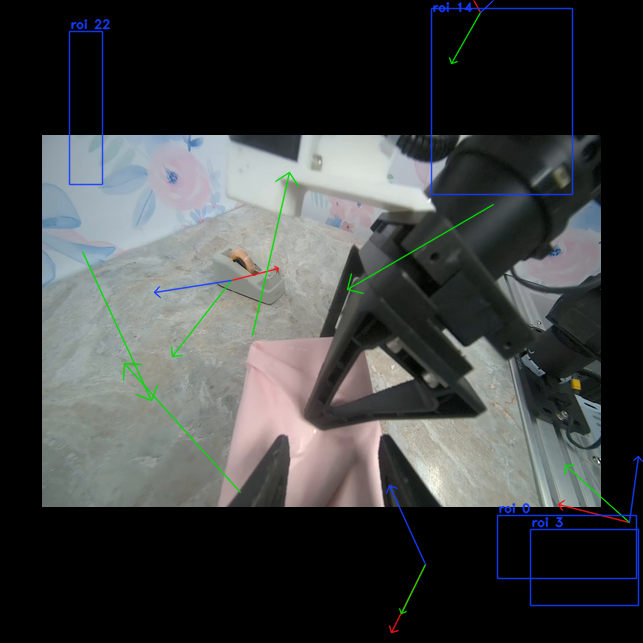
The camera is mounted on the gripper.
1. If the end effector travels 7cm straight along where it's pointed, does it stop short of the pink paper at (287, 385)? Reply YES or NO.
NO
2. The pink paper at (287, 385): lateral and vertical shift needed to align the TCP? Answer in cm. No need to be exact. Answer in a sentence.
Aiming the tool tip at the pink paper at (287, 385) without moving forward requires 3cm to the left and 0cm up.
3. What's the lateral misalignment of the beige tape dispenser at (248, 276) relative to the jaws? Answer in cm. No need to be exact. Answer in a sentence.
Laterally, the beige tape dispenser at (248, 276) lies away from the gripper tips by 14cm to the left.
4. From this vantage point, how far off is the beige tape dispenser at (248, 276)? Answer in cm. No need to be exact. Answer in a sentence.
The beige tape dispenser at (248, 276) is at a depth of 35cm.
